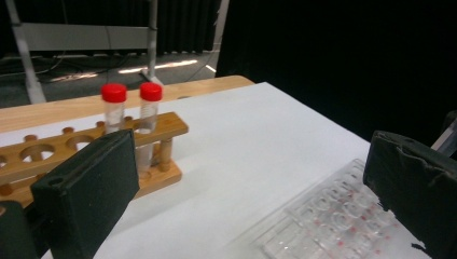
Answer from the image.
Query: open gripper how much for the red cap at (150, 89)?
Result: 1.8 cm
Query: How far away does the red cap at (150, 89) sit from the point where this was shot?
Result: 21.8 cm
